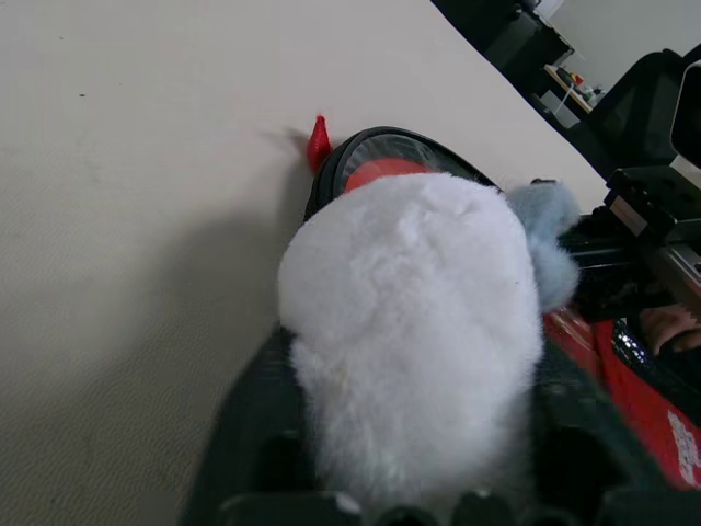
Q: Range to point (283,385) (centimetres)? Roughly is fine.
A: About 7 cm from the camera.
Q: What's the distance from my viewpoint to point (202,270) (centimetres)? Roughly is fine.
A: 12 cm.
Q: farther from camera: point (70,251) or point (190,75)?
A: The farther one is point (190,75).
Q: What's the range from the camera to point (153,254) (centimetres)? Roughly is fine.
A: 12 cm, roughly.
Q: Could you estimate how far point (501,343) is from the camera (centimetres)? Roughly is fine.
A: 7 cm from the camera.
